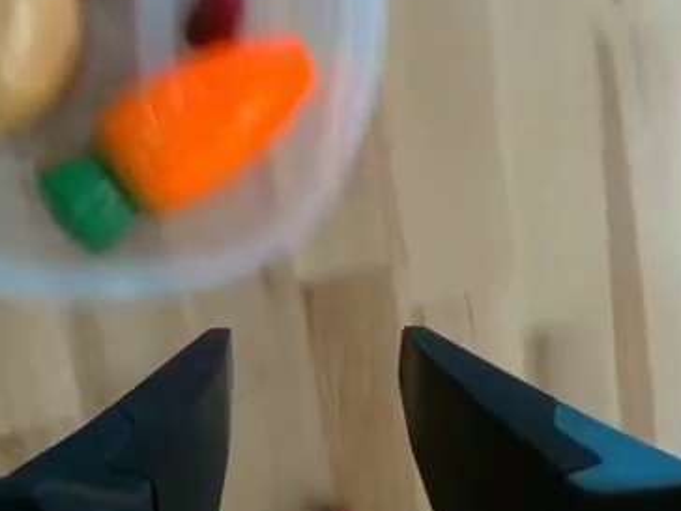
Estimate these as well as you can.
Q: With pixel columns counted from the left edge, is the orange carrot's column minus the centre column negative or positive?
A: Negative
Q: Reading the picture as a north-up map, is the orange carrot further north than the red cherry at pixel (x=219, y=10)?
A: No
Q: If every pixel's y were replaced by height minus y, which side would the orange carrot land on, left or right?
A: Left
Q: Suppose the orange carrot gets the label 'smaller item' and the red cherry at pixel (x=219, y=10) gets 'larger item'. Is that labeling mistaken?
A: Yes
